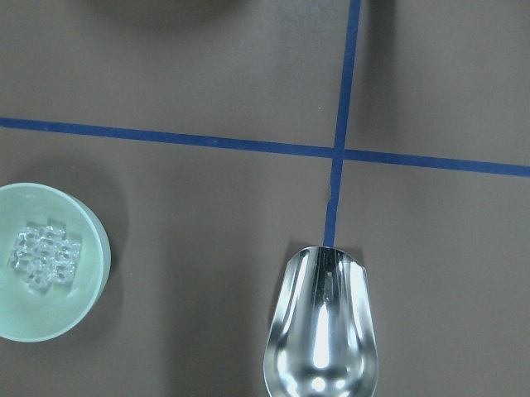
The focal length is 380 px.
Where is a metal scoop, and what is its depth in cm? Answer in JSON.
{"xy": [320, 353], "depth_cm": 34.0}
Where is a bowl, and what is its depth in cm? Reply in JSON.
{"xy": [36, 314], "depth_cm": 36.1}
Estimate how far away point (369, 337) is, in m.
0.34
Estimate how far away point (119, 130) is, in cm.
37.6
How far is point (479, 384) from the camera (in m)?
0.35
